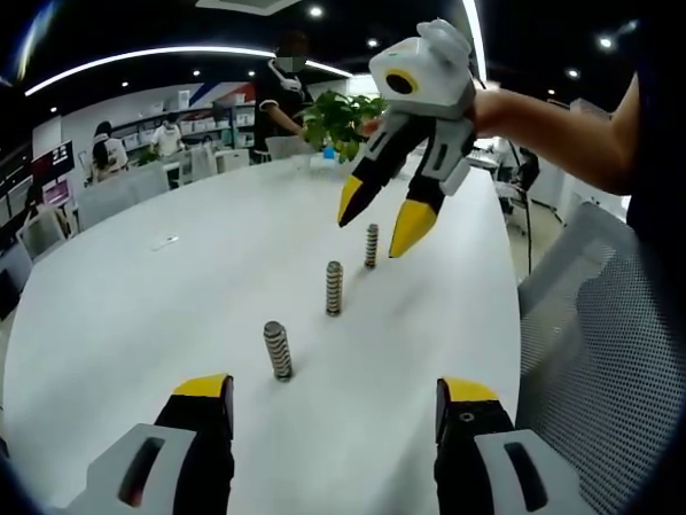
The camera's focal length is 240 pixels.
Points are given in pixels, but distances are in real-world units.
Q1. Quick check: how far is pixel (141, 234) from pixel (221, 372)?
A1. Around 19.2 inches, point to point.

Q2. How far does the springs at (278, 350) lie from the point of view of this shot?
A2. About 6.1 inches.

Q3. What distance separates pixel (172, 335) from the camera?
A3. Depth: 7.8 inches.

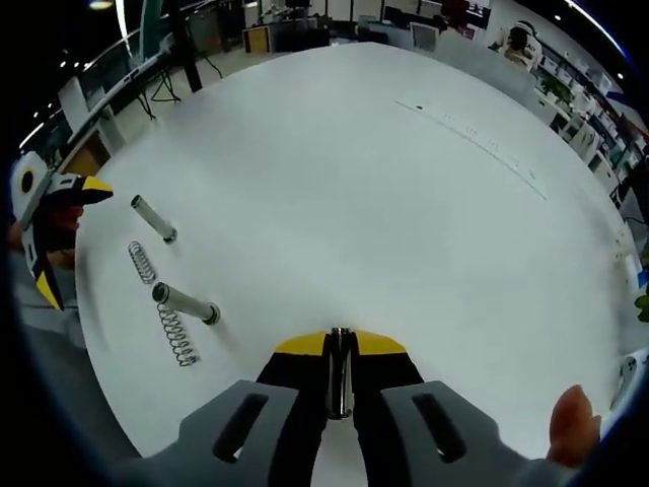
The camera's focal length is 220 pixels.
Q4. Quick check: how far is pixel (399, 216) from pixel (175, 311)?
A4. Around 8.0 inches, point to point.

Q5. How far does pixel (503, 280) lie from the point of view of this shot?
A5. About 5.8 inches.

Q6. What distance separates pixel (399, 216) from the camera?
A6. Depth: 7.0 inches.

